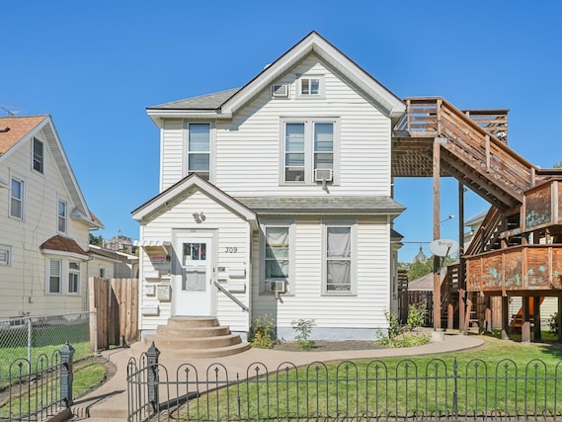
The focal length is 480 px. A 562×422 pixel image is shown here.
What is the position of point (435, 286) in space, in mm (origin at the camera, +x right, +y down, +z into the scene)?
(4601, 2243, 14499)

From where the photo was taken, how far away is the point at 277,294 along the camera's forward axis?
13.8 metres

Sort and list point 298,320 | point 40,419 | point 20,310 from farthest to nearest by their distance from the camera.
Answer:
point 20,310 → point 298,320 → point 40,419

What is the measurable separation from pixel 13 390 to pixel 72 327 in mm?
10383

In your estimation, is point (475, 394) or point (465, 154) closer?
point (475, 394)

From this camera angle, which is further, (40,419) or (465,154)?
(465,154)

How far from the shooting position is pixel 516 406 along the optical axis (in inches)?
257

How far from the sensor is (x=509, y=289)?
13006 millimetres

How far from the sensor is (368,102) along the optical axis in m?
14.7

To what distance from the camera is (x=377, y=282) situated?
13818mm

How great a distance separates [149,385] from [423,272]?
4535cm

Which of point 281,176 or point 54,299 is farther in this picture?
point 54,299

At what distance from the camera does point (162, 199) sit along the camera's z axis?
12.5 m

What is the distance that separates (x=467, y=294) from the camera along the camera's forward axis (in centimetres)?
1604

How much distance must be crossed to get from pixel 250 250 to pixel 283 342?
9.22 feet

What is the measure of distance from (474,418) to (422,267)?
44625 mm

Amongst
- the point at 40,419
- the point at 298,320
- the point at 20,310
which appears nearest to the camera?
the point at 40,419

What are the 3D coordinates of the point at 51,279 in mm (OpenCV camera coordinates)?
(-9484, 2819, 19668)

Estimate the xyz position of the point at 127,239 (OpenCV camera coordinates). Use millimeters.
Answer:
(-14954, 2794, 46598)

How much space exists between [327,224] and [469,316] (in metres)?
6.09

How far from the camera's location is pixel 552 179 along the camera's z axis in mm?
12520

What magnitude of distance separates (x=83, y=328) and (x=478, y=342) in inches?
486

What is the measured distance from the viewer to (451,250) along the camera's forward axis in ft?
46.1
